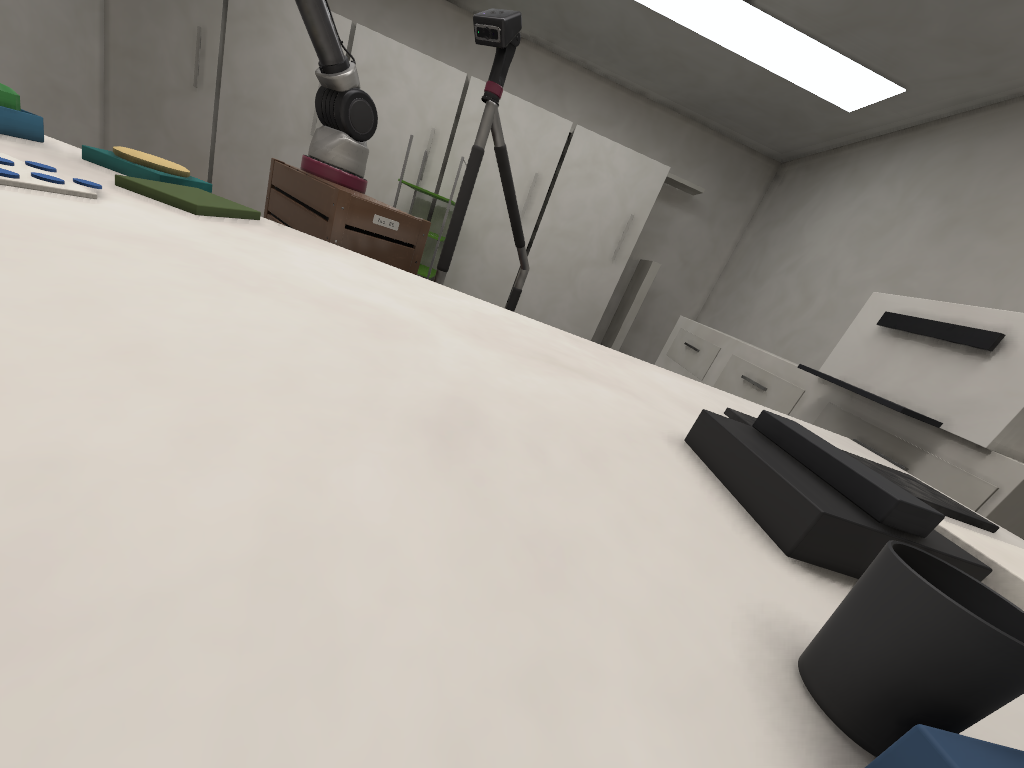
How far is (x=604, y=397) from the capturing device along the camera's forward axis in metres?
0.554

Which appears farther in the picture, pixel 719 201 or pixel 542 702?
pixel 719 201

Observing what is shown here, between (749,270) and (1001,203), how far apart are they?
196.0 cm

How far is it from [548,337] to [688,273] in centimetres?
446.1

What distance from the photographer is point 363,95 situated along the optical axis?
1041 mm

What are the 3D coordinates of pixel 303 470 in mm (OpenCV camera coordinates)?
(-115, 48, 209)

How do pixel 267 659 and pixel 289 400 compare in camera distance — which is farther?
pixel 289 400

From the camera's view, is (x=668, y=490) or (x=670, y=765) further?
(x=668, y=490)

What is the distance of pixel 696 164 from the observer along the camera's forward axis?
4.169m

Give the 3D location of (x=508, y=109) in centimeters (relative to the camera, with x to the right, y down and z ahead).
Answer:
(-3.2, -248.5, 344.3)

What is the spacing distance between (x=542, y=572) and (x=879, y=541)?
1.014 ft

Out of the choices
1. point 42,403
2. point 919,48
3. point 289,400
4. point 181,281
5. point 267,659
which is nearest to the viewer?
point 267,659

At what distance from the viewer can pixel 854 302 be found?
280.2 centimetres

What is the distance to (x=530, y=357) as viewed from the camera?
0.606 meters

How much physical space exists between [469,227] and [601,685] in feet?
13.210

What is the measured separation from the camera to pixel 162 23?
3.196 metres

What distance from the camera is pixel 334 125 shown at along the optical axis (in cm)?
106.2

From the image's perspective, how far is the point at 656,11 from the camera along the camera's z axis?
2695mm

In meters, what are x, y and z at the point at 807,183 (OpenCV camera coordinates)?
(2.863, -1.943, 3.685)

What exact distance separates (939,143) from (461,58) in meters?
3.977

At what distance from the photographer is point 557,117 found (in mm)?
3469

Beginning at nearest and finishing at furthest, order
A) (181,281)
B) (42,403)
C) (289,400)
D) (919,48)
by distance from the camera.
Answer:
(42,403) → (289,400) → (181,281) → (919,48)

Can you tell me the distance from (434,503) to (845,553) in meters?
0.346
